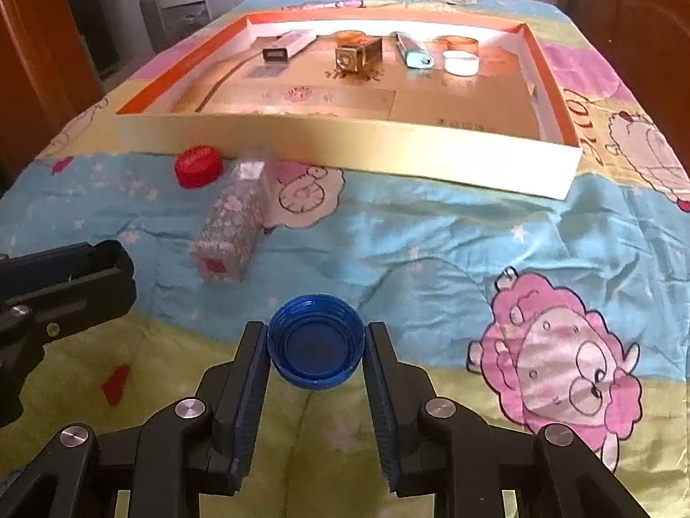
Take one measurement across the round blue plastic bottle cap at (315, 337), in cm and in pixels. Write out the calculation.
Actual span ≈ 3.0 cm
Edge pixels: (314, 390), (317, 295)
Span in the image = √((317 − 314)² + (390 − 295)²) = 95 px
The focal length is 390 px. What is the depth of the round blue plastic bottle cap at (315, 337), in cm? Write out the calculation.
Depth = focal length × actual span / span in the image = 390 × 3.0 / 95 = 12.3 cm
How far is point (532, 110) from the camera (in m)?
0.241
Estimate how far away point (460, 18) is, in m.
0.323
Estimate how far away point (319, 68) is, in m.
0.306
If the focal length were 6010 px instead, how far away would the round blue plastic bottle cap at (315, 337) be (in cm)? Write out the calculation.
Depth = focal length × actual span / span in the image = 6010 × 3.0 / 95 = 189.8 cm
